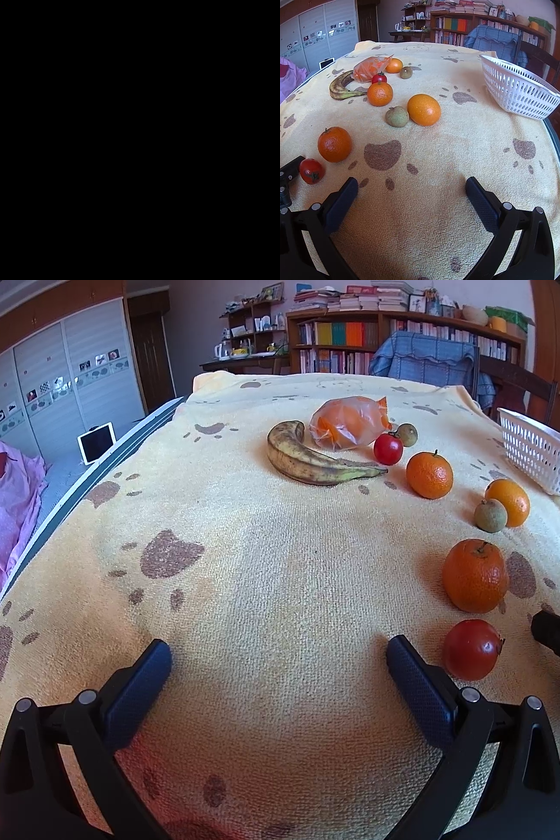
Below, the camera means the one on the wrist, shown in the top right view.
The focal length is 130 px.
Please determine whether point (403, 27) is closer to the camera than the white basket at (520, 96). no
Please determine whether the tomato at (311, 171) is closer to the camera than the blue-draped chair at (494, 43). yes
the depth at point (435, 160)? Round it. about 13cm
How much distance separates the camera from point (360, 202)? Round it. about 10cm
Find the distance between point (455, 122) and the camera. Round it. about 18cm
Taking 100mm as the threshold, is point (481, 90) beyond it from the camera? yes
